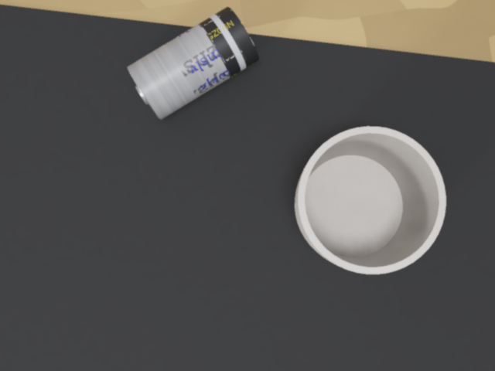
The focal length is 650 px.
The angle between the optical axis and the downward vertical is 4°.
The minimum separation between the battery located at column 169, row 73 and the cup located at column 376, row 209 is 49 millimetres.
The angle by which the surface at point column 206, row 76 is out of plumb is 41°.
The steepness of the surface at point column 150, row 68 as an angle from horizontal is 19°.
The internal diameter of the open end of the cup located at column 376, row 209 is 48 millimetres.
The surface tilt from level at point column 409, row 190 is 87°.
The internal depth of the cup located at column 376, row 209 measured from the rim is 49 millimetres.
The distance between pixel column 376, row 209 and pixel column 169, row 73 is 104 millimetres.
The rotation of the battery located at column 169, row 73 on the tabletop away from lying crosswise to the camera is 32°.
